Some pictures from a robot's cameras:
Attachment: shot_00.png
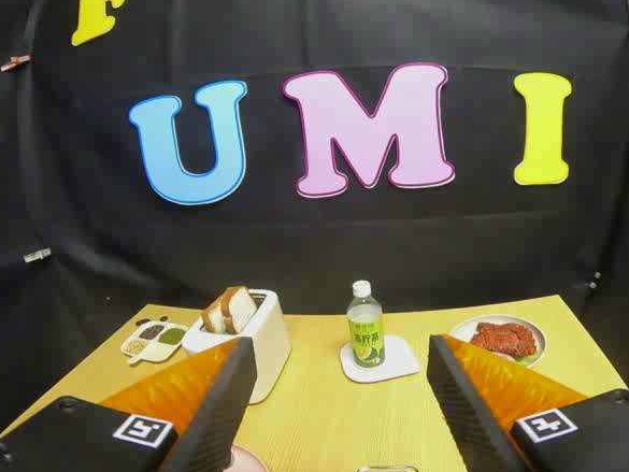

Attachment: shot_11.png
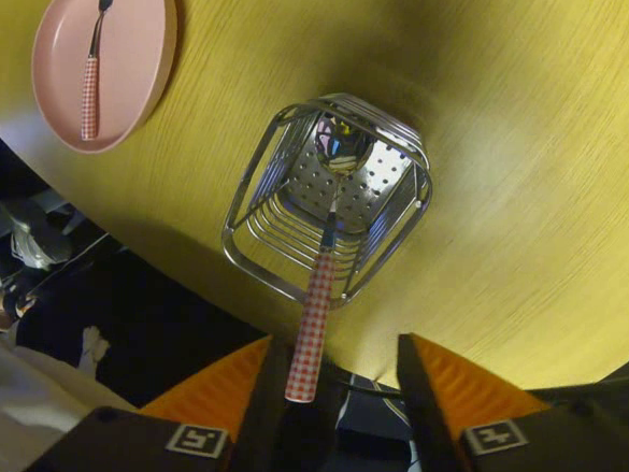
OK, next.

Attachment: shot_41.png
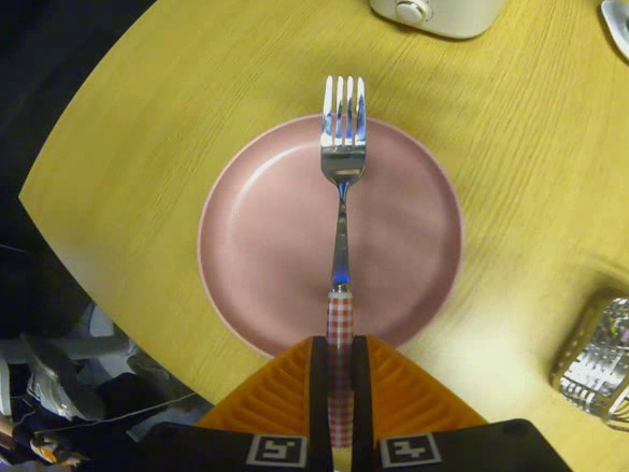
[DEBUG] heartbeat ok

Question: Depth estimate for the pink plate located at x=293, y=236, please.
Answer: about 26.9 cm

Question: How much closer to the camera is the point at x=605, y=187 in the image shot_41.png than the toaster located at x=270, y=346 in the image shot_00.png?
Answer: 41.8 cm

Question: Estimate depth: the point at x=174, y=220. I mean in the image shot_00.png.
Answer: about 92.8 cm

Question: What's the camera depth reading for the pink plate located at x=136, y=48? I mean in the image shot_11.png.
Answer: about 22.4 cm

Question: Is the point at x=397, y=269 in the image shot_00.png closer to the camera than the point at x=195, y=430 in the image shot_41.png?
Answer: no

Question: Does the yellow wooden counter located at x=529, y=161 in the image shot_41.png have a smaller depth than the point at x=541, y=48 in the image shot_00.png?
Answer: yes

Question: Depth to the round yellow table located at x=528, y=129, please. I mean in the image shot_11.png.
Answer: about 18.8 cm

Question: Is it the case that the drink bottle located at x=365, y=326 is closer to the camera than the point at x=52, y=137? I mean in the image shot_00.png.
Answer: yes

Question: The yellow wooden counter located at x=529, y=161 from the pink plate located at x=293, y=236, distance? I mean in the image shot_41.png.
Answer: about 19.8 cm

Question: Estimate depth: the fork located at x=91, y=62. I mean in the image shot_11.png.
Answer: about 23.7 cm

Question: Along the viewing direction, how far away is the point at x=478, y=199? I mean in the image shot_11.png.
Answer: about 22.3 cm

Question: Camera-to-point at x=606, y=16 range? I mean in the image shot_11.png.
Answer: about 12.5 cm

